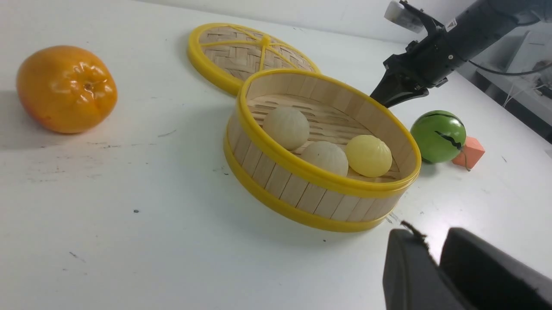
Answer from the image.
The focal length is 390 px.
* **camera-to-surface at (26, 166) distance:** 13.0 inches
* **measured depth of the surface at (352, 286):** 13.9 inches
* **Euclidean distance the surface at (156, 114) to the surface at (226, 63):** 6.1 inches
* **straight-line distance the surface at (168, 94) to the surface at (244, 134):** 5.9 inches
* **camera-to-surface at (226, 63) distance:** 21.9 inches
